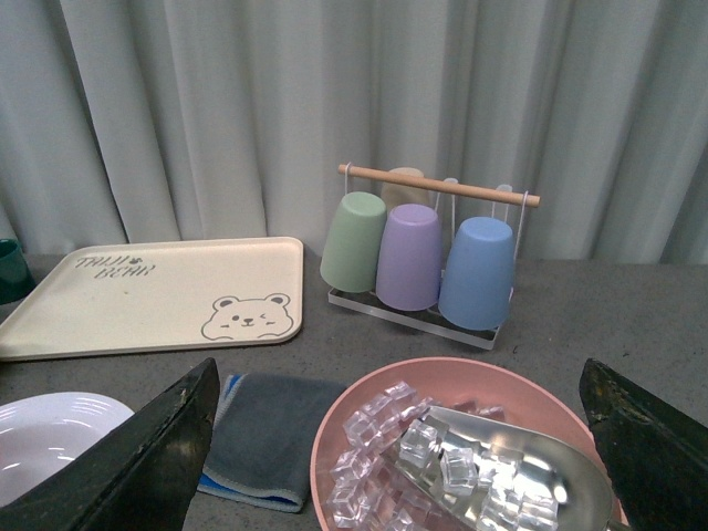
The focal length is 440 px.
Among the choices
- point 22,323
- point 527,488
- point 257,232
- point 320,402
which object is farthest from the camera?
point 257,232

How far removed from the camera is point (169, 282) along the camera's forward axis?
652 mm

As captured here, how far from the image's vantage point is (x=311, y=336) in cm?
55.8

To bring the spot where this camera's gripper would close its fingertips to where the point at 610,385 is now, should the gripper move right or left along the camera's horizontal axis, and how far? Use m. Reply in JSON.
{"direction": "right", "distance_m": 0.044}

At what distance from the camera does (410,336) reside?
21.96 inches

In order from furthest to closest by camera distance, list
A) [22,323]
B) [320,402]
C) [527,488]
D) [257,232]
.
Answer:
[257,232] > [22,323] > [320,402] > [527,488]

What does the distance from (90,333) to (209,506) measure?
1.014ft

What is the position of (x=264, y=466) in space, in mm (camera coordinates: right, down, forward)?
(-79, 172, 385)

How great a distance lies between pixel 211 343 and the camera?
1.748 ft

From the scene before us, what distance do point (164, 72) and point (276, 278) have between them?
0.327 meters

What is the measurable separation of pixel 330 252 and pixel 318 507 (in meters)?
0.320

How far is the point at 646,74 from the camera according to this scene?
59.5cm

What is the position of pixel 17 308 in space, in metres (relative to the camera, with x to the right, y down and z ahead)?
(-0.457, 0.050, 0.591)

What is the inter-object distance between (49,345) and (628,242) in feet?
2.840

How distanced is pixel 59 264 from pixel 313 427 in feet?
1.726

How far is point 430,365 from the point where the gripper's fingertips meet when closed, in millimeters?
280

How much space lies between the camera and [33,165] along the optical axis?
647mm

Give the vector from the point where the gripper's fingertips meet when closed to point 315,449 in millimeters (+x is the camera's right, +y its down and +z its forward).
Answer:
(-34, 98, 195)

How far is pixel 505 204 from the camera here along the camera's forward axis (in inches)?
20.65

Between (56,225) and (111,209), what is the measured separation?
10.0 centimetres

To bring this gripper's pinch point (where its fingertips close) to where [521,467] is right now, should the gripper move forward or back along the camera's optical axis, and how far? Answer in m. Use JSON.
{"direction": "forward", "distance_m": 0.191}

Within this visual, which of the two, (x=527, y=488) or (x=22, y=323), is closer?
(x=527, y=488)

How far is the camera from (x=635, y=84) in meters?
0.585

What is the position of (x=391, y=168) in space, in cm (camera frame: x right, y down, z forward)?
(5.7, -16.0, 68.8)

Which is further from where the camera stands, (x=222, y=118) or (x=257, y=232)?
(x=257, y=232)

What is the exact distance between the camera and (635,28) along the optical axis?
21.78 inches

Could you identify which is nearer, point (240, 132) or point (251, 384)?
point (251, 384)
